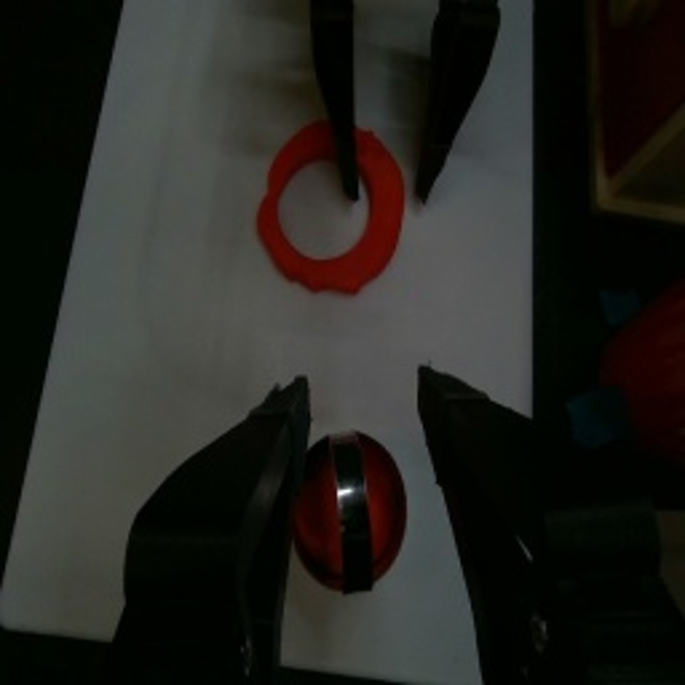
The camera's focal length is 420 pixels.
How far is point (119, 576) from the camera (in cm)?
21.5
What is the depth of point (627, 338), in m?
0.234
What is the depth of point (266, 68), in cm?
27.0
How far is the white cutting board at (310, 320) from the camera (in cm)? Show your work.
Real size ≈ 27.3 cm
Opposite edges: (68, 288), (532, 351)
Size in pixels = √((532 - 68)² + (351 - 288)²) = 468 px
Depth = focal length × real size / size in pixels = 420 × 27.3 / 468 = 24.5 cm
